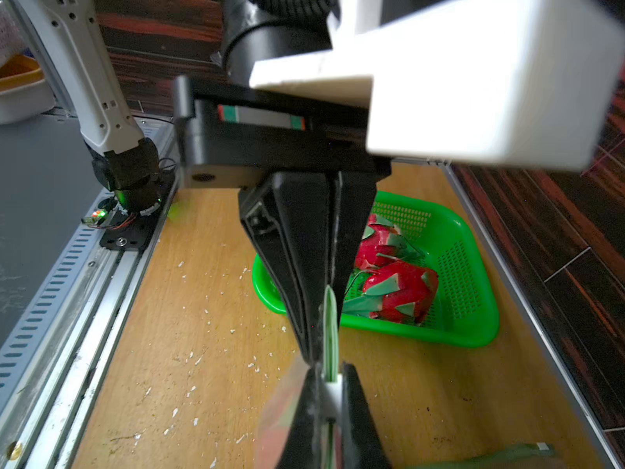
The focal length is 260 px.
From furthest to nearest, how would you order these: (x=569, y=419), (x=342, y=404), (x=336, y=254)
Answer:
(x=569, y=419) → (x=336, y=254) → (x=342, y=404)

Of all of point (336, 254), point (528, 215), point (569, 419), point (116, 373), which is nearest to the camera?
point (336, 254)

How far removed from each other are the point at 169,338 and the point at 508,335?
23.08 inches

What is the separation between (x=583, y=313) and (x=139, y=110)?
107.0cm

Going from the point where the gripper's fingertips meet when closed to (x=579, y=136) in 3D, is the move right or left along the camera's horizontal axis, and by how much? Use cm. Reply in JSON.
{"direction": "right", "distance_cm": 4.0}

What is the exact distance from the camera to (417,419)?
37.6 cm

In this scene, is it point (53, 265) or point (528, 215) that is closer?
point (53, 265)

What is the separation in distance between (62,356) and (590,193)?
84.3cm

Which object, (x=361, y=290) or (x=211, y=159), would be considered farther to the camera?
(x=361, y=290)

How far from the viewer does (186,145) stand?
0.272 feet

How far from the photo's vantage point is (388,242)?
0.442m

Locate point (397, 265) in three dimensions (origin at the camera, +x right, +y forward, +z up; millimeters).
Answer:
(138, 419, -47)

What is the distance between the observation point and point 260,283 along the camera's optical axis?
366mm

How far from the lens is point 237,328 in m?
0.422

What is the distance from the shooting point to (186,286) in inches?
17.82

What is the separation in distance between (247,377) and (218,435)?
6.9 centimetres

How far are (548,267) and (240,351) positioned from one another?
23.23 inches

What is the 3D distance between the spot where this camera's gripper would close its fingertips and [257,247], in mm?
68

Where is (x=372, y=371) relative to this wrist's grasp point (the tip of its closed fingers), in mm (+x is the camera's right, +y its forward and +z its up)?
(90, 312, -150)

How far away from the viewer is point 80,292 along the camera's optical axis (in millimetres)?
421

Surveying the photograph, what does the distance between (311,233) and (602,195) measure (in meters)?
0.570

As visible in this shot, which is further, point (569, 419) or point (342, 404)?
point (569, 419)

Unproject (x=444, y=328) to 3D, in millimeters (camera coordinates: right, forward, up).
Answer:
(236, 459, -155)

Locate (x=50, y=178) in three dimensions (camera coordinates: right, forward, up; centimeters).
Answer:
(-52.5, 54.4, 10.4)

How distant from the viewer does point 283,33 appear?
10.4 centimetres

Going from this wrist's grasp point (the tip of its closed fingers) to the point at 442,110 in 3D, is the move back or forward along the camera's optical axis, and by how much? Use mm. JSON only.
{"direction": "back", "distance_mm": 55}

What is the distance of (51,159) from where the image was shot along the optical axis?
0.577 meters
